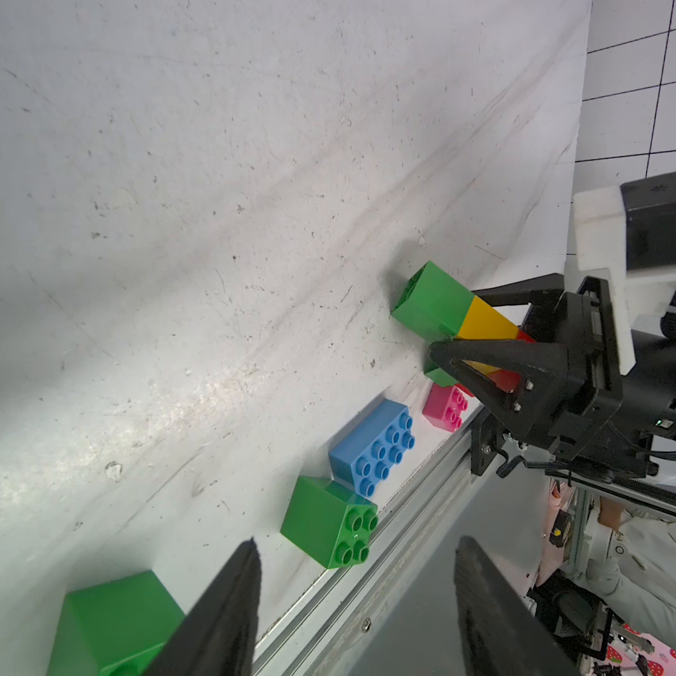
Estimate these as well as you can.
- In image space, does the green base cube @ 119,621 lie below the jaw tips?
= yes
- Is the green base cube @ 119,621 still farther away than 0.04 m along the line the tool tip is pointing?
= no
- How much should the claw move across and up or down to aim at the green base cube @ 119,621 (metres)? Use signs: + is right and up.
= -0.079, -0.056
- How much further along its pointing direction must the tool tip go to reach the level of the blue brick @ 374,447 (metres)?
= 0.128
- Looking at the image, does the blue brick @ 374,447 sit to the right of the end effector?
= yes
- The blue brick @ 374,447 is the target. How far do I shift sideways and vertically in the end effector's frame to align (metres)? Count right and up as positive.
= 0.021, -0.080
